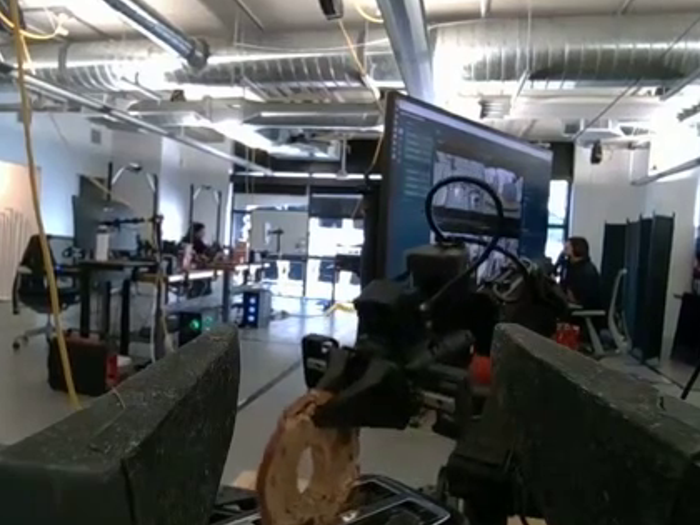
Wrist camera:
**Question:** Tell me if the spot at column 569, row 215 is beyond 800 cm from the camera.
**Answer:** no

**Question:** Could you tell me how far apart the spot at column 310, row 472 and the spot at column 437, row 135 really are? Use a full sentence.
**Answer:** The 3D distance between the spot at column 310, row 472 and the spot at column 437, row 135 comes to 80 cm.

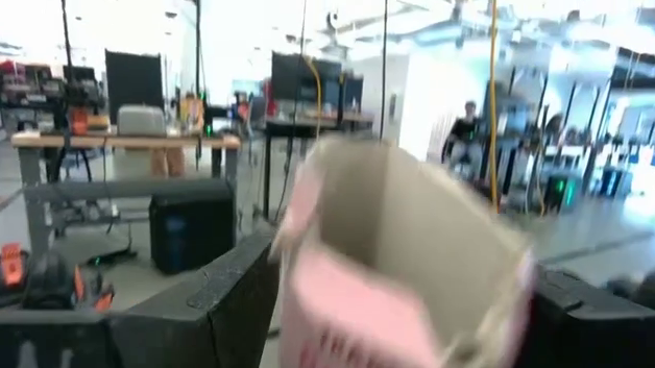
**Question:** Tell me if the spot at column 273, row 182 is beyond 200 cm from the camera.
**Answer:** yes

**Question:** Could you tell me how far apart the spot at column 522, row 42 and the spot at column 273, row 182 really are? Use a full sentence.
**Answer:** The 3D distance between the spot at column 522, row 42 and the spot at column 273, row 182 comes to 373 cm.

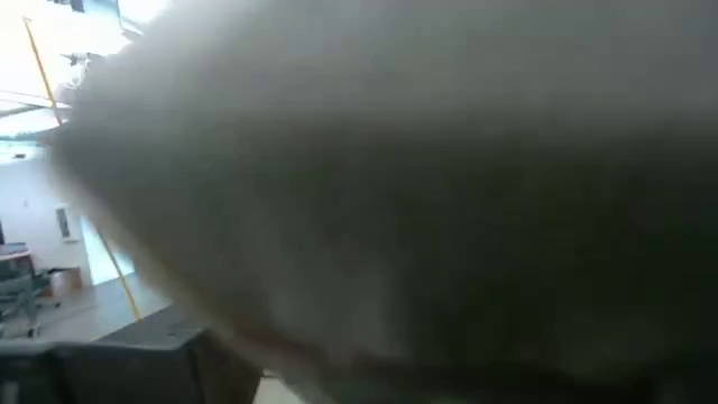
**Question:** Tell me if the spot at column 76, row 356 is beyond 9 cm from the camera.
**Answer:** no

